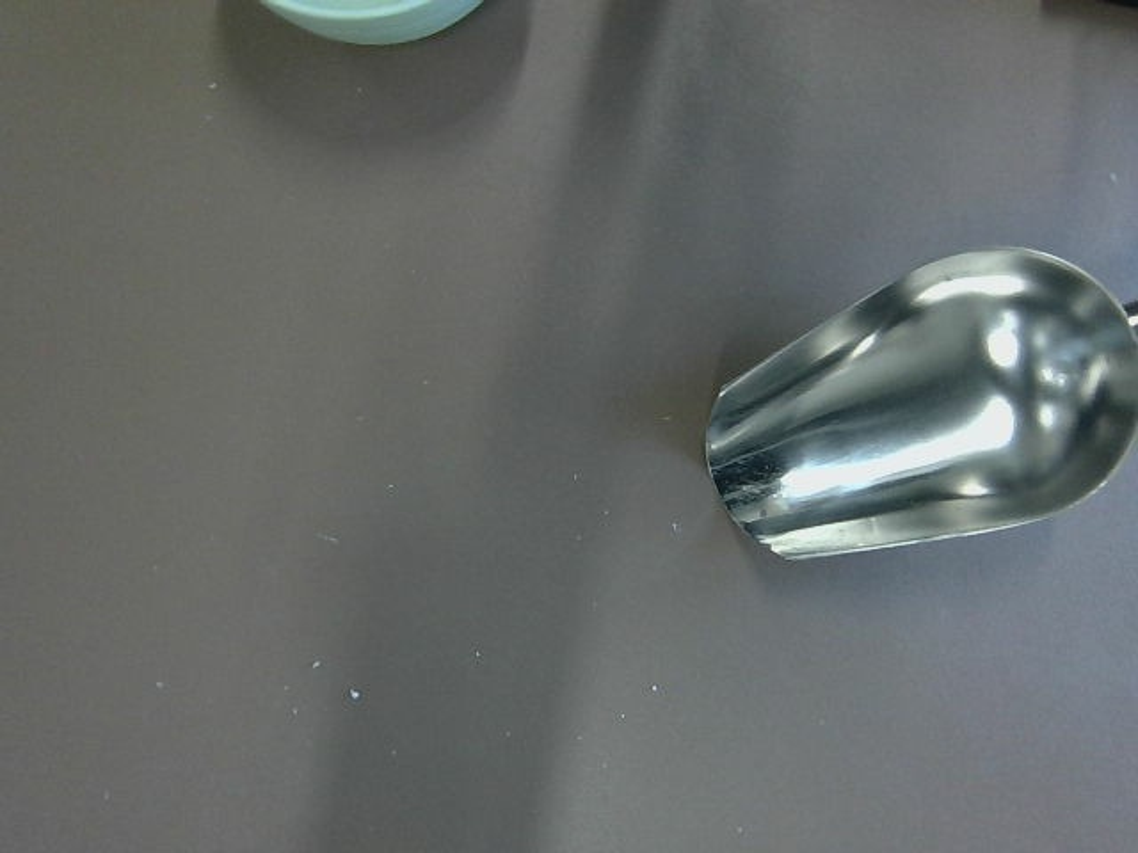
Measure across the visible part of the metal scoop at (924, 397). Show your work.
True size: about 9.5 cm
Edges: (905, 278), (948, 536)
Apparent size = sqrt((948 - 905)^2 + (536 - 278)^2) = 262 px
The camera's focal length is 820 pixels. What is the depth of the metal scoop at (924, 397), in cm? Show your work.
Distance from the camera = focal length * true size / apparent size = 820 * 9.5 / 262 = 29.7 cm
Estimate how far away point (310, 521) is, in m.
0.33
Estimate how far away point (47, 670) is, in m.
0.33
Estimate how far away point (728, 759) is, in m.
0.31
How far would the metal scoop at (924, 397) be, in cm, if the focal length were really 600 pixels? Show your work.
Distance from the camera = focal length * true size / apparent size = 600 * 9.5 / 262 = 21.8 cm
